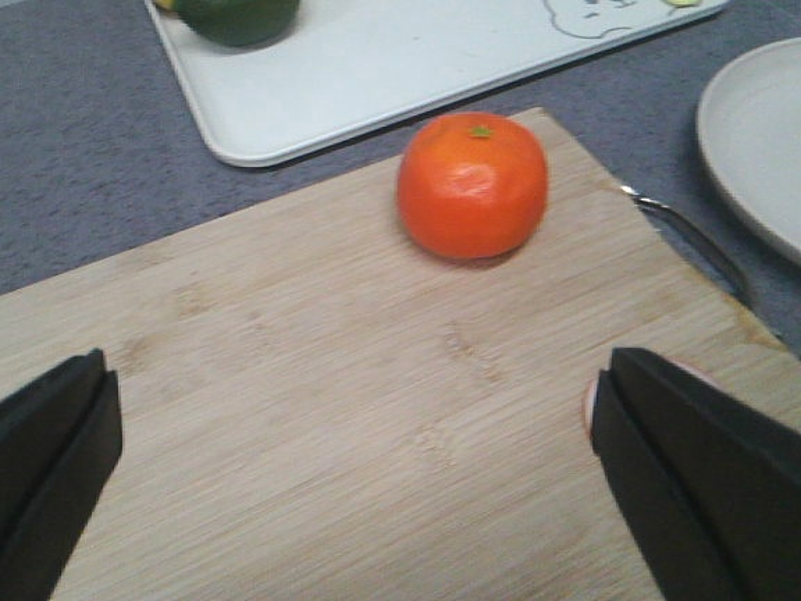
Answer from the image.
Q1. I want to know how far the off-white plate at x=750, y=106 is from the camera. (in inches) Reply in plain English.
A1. It's 15.4 inches away.

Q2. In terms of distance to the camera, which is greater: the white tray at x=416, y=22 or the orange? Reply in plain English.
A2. The white tray is more distant.

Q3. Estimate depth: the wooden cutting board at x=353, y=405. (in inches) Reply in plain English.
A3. 10.9 inches or so.

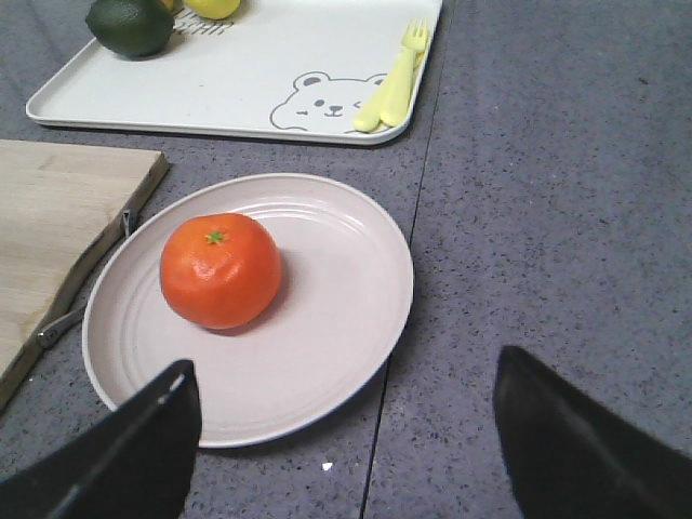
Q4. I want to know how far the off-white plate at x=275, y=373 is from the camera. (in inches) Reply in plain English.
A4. It's 12.0 inches away.

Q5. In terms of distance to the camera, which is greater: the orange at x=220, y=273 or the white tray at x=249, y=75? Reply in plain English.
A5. The white tray is more distant.

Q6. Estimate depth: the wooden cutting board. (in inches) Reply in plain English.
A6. 16.4 inches or so.

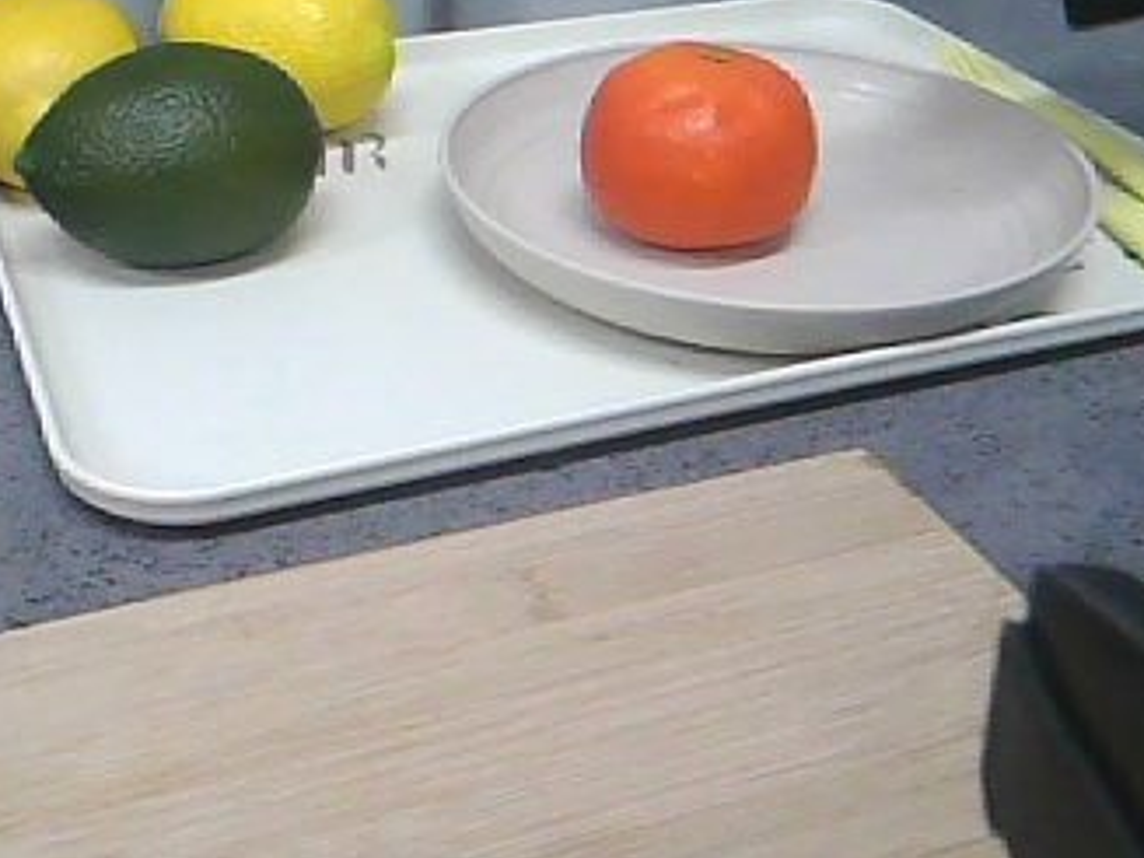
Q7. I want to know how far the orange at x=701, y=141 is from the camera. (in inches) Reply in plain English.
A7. It's 19.0 inches away.

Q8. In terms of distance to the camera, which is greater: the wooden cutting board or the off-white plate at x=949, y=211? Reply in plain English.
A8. The off-white plate is more distant.

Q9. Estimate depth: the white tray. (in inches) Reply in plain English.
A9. 18.3 inches or so.

